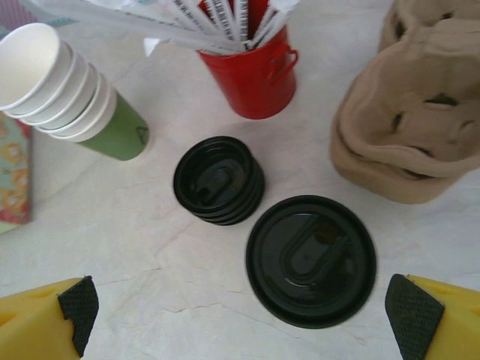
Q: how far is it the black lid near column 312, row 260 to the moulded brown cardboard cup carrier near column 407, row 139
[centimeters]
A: I'd say 13 centimeters.
